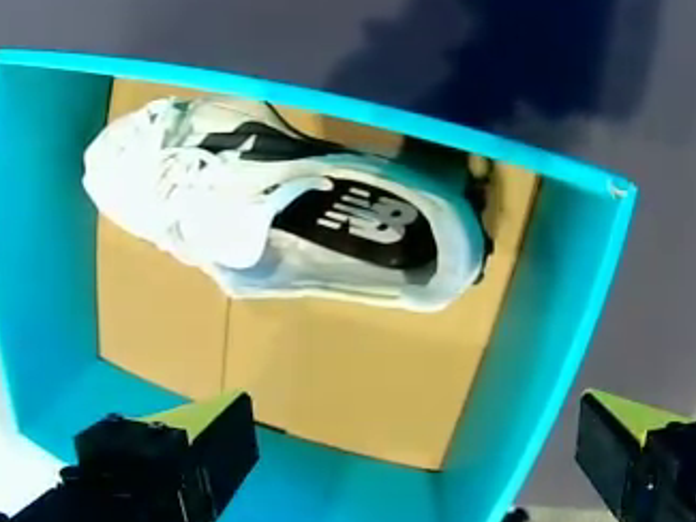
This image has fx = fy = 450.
<question>how far away is the surface at <230, 131> from the camera in this shot
Tell me briefly.</question>
<answer>Its depth is about 27.2cm.</answer>
<question>Less than 49cm from the camera: is that where the surface at <530, 37> is? Reply YES or NO.</question>
<answer>YES.</answer>
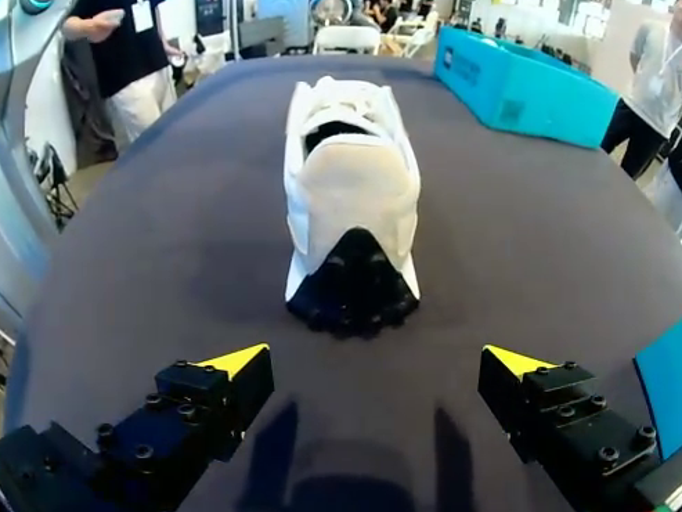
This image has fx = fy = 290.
<question>how far away is the surface at <263, 360> from the camera in this shot
Tell me briefly.</question>
<answer>Its depth is about 11.8cm.</answer>
<question>Less than 10cm from the camera: is that where the surface at <318, 359> is? Reply YES or NO.</question>
<answer>NO.</answer>
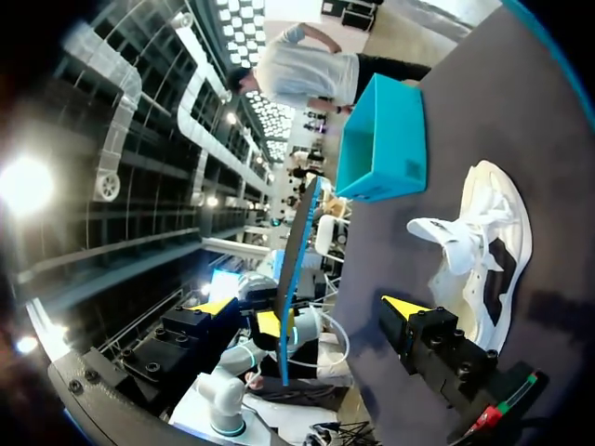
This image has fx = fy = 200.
<question>how far away is the surface at <162, 290> from the camera in this shot
Tell me briefly.</question>
<answer>Its depth is about 441.7cm.</answer>
<question>Less than 100cm from the camera: is that where the surface at <387, 280> is? Reply YES or NO.</question>
<answer>YES.</answer>
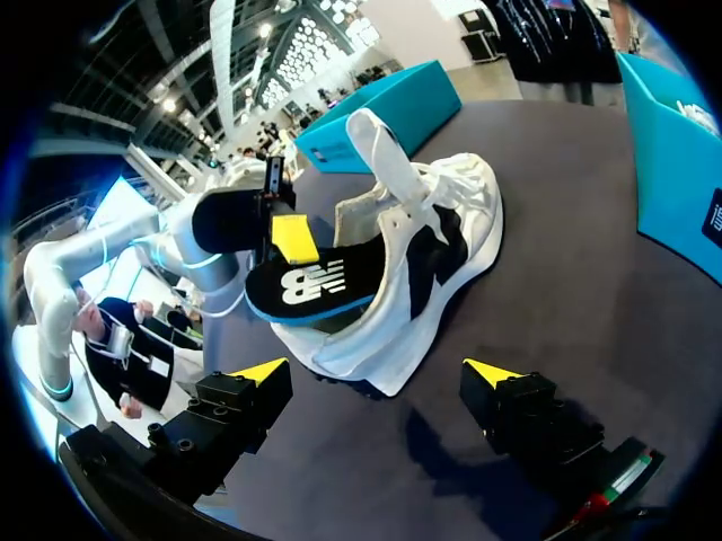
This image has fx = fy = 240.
<question>how far away is the dark insole at <317, 283> from the camera in this shot
Tell me briefly.</question>
<answer>Its depth is about 14.4cm.</answer>
<question>Less than 10cm from the camera: is that where the shoe at <446, 255> is? Reply YES or NO.</question>
<answer>NO.</answer>
